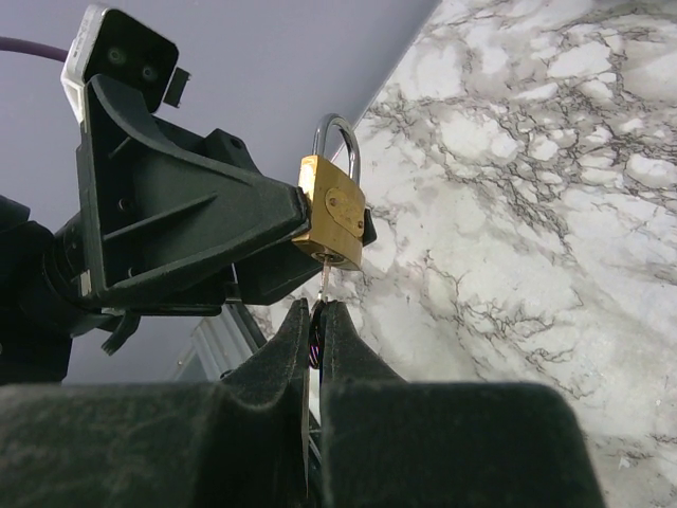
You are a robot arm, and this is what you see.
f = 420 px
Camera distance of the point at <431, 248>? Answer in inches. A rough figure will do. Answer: It's 17 inches away.
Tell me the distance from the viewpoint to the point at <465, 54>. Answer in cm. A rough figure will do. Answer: About 51 centimetres.
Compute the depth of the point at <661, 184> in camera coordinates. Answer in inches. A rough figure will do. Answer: 12 inches or so.
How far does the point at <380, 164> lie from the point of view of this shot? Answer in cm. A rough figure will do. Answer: 54 centimetres, roughly.
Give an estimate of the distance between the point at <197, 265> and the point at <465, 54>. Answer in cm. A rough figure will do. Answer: 49 centimetres or so.
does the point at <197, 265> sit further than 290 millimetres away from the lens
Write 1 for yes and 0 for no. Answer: 0
